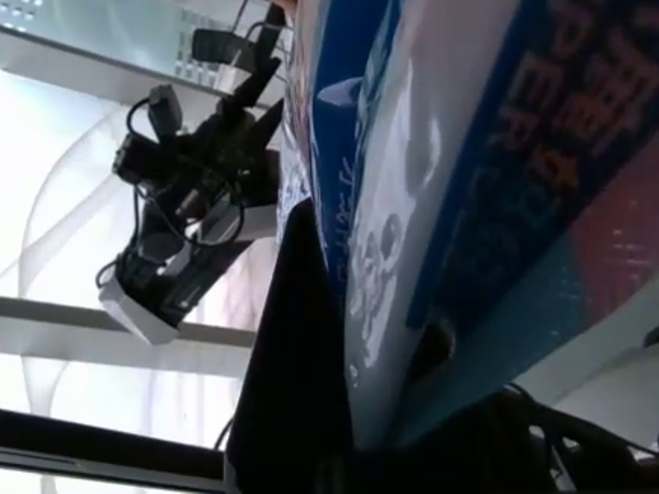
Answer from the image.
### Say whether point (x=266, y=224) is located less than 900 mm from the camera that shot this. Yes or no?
Yes

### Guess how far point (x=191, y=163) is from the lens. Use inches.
Roughly 21.4 in from the viewpoint.

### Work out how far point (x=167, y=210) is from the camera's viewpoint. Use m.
I'd estimate 0.539 m.

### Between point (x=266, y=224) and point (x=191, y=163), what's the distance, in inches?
~4.3 in

